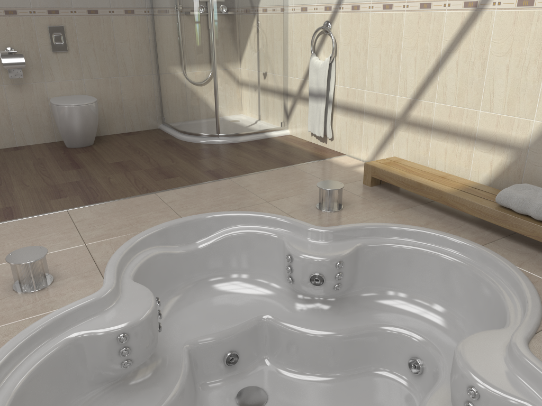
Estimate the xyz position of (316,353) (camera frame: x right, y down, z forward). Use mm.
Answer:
(218, 718, 2237)

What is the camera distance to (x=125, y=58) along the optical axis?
13.6 ft

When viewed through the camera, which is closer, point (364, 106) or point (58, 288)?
point (58, 288)

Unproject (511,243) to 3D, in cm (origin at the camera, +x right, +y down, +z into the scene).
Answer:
(111, 19, 217)

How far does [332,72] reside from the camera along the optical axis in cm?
350

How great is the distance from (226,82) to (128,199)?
4.90 ft

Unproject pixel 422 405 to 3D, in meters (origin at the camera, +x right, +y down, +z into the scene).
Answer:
(0.58, 0.78, 1.80)

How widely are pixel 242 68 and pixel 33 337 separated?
2762mm

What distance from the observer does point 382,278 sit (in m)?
2.37

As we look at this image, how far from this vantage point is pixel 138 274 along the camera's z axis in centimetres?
212

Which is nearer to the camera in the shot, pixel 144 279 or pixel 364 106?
pixel 144 279

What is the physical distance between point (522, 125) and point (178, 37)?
262 cm

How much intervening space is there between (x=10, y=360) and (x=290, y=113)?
311 centimetres

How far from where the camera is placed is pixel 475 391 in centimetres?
143

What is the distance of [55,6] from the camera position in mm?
3731

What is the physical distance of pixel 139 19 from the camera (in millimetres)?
4089

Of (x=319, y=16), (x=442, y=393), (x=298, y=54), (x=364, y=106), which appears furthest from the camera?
(x=298, y=54)

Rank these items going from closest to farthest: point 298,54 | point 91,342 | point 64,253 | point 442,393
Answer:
point 91,342 < point 442,393 < point 64,253 < point 298,54

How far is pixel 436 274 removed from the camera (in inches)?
88.0

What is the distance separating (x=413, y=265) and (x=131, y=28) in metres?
3.19

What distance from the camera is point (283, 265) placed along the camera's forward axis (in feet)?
7.93

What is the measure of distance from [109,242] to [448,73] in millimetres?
2046

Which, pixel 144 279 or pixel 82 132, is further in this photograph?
pixel 82 132
